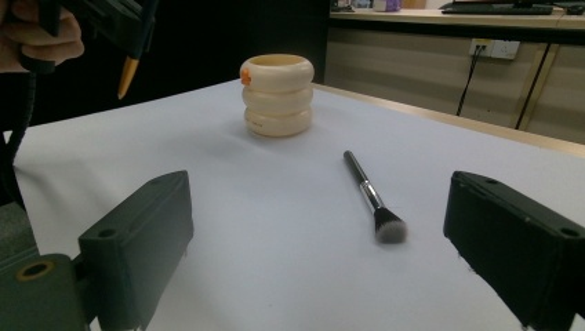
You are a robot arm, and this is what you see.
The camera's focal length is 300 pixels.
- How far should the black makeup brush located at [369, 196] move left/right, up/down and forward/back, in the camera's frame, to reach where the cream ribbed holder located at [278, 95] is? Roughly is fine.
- 92 millimetres to the left; 122 millimetres up; 108 millimetres forward
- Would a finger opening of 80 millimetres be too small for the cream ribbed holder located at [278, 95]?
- Yes
